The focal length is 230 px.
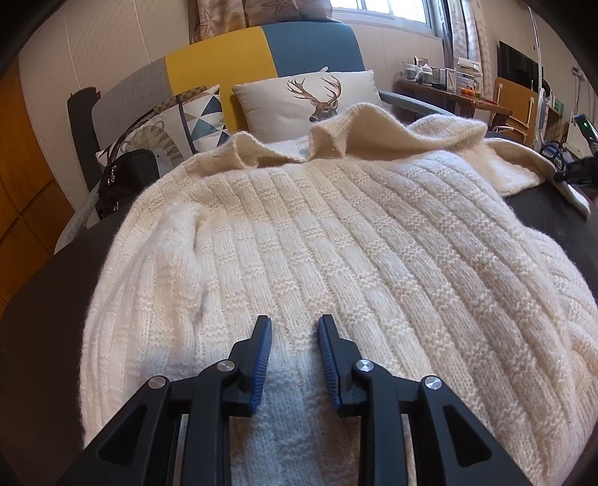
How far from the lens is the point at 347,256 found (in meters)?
0.144

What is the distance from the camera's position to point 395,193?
0.160 metres

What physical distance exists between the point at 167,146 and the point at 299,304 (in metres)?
0.693

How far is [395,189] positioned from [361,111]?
10.3cm

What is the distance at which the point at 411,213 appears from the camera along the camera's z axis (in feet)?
0.466

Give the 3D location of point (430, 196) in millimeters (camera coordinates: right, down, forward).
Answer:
(95, -46, 137)

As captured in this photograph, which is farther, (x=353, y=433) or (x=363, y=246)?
(x=363, y=246)

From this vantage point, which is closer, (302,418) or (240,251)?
(302,418)

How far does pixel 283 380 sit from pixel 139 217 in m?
0.212

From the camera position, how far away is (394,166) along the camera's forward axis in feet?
0.586

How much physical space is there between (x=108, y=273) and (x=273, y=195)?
167 millimetres

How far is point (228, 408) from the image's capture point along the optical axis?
66 millimetres

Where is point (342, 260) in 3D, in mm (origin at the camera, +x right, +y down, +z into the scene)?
(30, -1, 143)

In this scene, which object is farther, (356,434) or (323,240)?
(323,240)

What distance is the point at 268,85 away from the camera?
56.6 centimetres

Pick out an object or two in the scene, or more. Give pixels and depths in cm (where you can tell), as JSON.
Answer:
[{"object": "cream sweater", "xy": [318, 239], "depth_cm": 15.8}, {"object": "cluttered wooden desk", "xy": [452, 97], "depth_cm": 64.3}, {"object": "daylit window", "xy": [378, 9]}, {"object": "deer-print pillow", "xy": [299, 100], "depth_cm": 58.1}]

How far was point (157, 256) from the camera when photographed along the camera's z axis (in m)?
0.129

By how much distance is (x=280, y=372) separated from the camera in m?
0.102
